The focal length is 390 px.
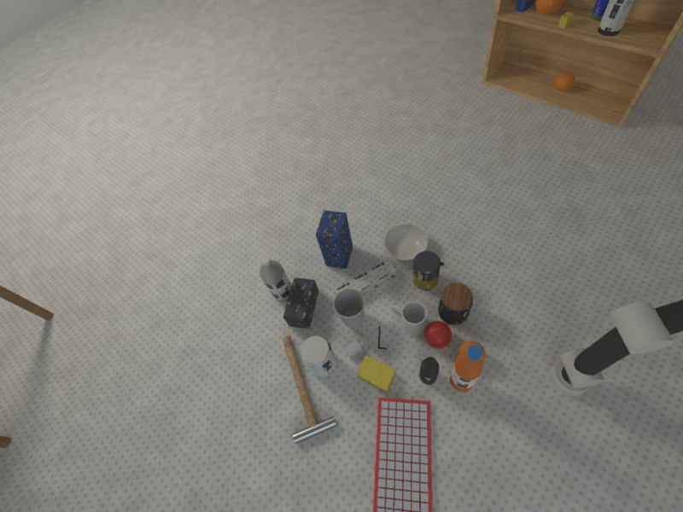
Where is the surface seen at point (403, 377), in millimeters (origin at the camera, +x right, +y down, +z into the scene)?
(163, 321, 1019)

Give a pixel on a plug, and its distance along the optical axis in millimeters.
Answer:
[353, 348], 1054 millimeters

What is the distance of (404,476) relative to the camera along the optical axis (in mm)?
886

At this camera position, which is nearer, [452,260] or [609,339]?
[609,339]

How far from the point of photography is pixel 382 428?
3.102 ft

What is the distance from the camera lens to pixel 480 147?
4.637 feet

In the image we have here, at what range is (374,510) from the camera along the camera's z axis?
0.862 metres

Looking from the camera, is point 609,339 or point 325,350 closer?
point 609,339

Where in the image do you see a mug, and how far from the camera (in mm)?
(412, 316), 1101 mm

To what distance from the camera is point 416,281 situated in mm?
1121

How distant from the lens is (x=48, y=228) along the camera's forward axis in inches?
59.07

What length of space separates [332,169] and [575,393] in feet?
3.388

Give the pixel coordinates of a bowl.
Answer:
[405, 241]

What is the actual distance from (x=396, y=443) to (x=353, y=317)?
1.041ft

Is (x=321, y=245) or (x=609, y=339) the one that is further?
(x=321, y=245)

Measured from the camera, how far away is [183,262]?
52.01 inches

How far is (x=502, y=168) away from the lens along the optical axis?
1346 millimetres

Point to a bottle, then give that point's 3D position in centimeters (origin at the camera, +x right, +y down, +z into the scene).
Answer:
[429, 370], at (20.9, 27.4, 92.2)

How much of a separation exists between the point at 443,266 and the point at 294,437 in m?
0.634

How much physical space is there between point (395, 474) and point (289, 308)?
0.491 m

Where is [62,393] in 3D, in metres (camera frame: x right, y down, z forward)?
(-0.813, 0.402, 1.128)
